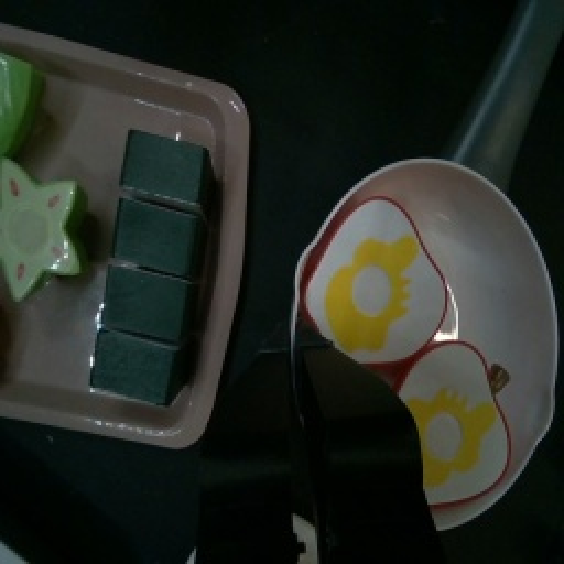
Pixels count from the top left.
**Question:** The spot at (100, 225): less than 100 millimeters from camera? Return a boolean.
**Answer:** false

